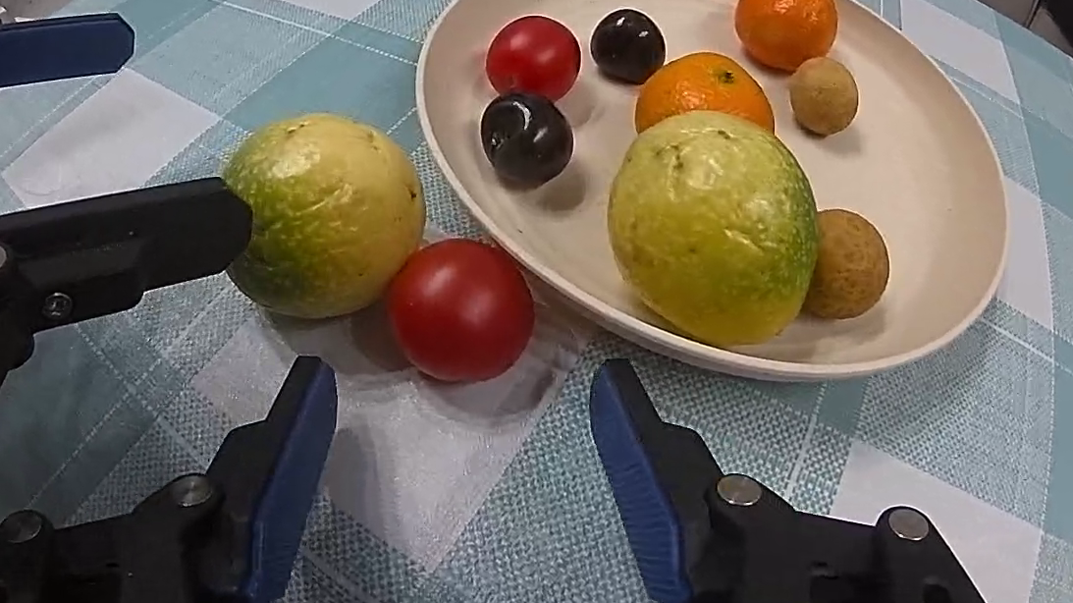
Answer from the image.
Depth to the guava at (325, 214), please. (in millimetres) 120mm.
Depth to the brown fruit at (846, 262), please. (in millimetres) 122mm.
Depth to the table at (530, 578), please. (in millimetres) 109mm.
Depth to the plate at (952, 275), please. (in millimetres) 129mm.
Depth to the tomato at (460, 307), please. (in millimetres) 123mm.
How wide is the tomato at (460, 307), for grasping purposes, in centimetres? 3.1cm.
